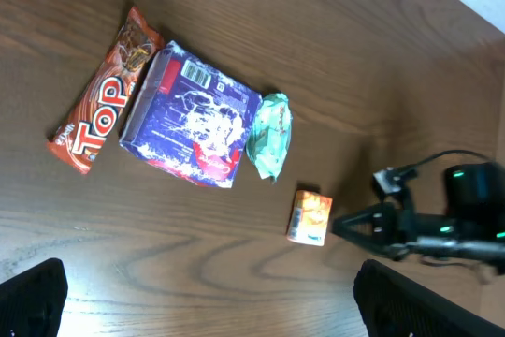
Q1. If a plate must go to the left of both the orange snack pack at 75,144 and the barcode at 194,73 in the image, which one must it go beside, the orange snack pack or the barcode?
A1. The orange snack pack.

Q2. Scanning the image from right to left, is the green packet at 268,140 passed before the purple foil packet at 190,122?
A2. Yes.

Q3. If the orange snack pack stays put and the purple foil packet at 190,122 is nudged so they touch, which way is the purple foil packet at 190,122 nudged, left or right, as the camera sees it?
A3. Left.

